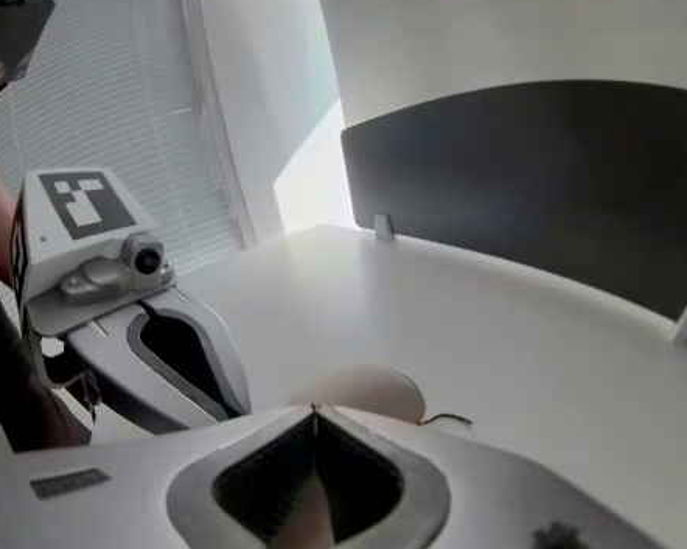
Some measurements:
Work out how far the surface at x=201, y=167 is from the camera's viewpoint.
57.0 centimeters.
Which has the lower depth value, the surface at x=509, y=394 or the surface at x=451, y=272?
The surface at x=509, y=394.
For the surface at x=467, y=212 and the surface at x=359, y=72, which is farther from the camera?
The surface at x=359, y=72.
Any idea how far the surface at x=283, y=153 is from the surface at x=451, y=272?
61.5 centimeters.
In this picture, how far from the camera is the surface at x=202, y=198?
59.8 centimeters.
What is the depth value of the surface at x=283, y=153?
68.1 centimeters.
